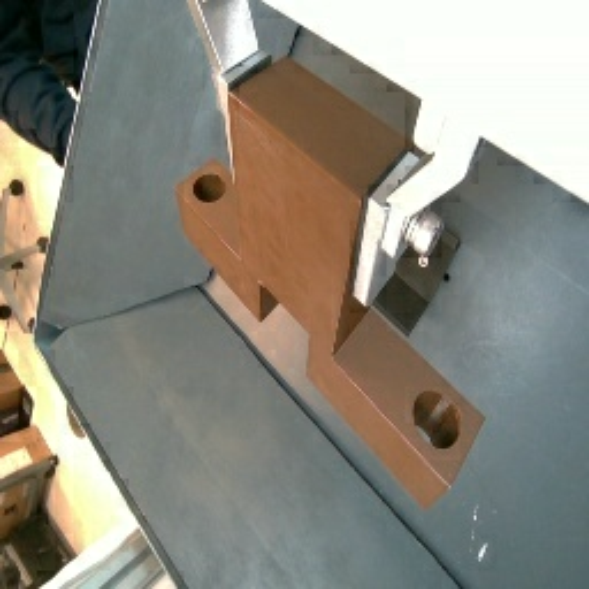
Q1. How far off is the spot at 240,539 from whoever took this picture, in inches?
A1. 16.0

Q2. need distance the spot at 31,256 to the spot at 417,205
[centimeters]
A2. 279.8

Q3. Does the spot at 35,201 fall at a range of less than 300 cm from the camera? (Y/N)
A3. Y.

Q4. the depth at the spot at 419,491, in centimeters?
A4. 15.2

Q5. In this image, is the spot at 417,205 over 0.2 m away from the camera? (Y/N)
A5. N.

